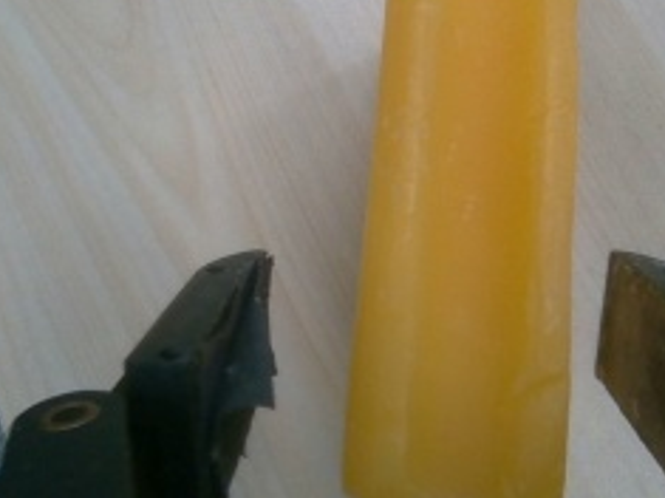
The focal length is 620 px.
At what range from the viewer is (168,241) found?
6.19 inches

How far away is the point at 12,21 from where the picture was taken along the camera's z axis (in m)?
0.170

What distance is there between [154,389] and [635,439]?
0.407 ft

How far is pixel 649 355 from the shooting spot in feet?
0.283

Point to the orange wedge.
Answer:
(473,227)

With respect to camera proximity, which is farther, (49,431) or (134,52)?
(134,52)

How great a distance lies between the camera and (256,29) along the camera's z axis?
0.168m

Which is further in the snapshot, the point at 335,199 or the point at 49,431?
the point at 335,199

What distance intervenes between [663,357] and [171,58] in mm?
139

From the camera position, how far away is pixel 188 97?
16.5 cm

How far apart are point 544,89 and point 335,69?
0.082 metres

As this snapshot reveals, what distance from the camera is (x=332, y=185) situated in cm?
15.9

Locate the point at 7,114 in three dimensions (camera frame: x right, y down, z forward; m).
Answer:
(-0.084, -0.035, 0.165)

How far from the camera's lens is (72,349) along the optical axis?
15.3 centimetres

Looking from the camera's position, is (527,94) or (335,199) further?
(335,199)

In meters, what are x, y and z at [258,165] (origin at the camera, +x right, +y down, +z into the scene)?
(-0.019, -0.021, 0.160)

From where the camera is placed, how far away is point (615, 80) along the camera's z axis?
0.163 meters

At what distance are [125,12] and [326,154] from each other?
0.221 ft
